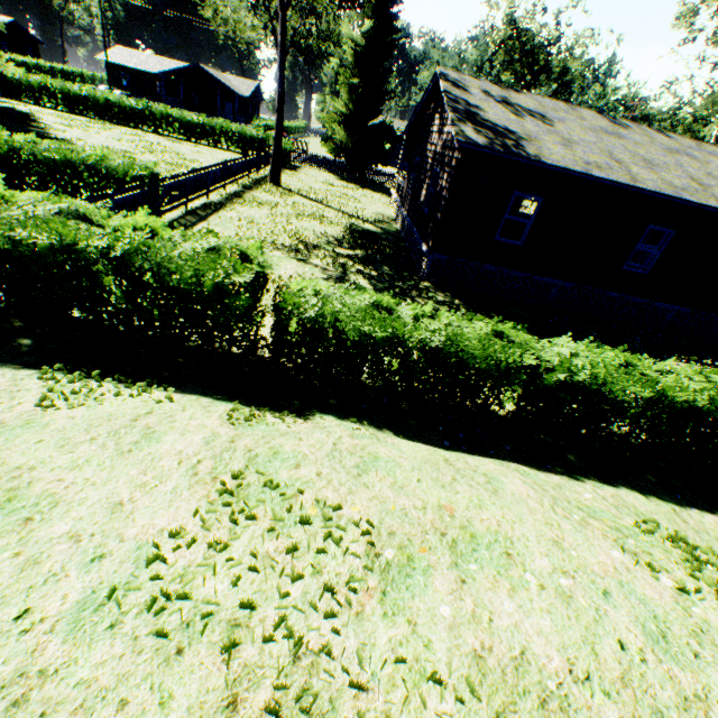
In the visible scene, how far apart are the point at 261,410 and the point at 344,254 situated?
32.7 feet

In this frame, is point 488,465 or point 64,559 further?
point 488,465

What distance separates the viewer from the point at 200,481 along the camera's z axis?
346 centimetres

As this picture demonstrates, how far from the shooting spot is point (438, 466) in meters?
4.61

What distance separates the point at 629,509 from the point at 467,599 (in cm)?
376

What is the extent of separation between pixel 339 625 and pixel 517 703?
1157mm

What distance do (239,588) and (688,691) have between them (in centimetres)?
308

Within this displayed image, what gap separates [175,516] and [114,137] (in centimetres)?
3204

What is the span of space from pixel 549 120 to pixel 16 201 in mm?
15230

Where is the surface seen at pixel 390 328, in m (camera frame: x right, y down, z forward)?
(0.50, -0.48, 5.63)

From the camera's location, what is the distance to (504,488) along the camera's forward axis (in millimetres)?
4191

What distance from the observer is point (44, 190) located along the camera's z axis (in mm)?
11055

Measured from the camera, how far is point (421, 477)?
4.14 meters

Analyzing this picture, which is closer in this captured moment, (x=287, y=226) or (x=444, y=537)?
(x=444, y=537)

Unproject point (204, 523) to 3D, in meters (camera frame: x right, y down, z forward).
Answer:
(-1.27, 1.35, 2.96)

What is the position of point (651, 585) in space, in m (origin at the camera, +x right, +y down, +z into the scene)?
(2.59, 2.01, 3.19)

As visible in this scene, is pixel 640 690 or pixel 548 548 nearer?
pixel 640 690

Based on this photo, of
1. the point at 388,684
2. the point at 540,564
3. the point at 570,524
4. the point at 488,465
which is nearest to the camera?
the point at 388,684

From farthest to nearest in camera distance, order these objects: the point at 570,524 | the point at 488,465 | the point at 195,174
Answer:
the point at 195,174 > the point at 488,465 > the point at 570,524

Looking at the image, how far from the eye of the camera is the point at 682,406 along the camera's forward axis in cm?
595

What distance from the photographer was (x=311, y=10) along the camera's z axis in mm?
41750

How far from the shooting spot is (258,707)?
2.00 metres

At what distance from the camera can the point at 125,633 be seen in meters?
2.21
